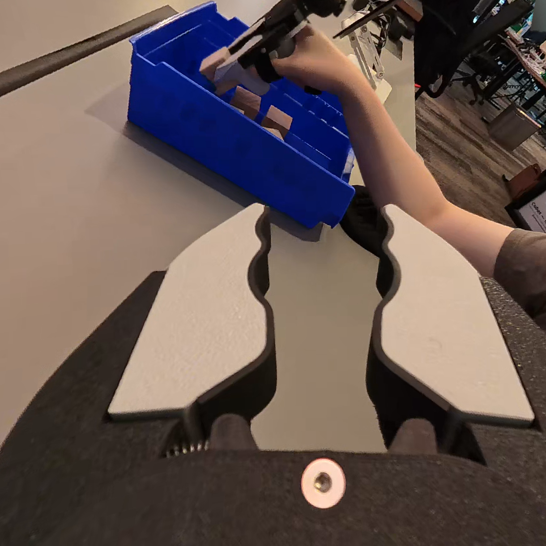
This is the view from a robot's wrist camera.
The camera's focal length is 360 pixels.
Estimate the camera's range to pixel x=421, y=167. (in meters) 0.453 m.
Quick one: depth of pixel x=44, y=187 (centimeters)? 36.1 cm.
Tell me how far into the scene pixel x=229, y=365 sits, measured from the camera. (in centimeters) 7.4 cm.
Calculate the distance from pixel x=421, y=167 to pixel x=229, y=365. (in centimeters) 46.6 cm.
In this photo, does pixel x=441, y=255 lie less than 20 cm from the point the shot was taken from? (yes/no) Yes.
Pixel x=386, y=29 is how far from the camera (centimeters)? 134.1 cm.
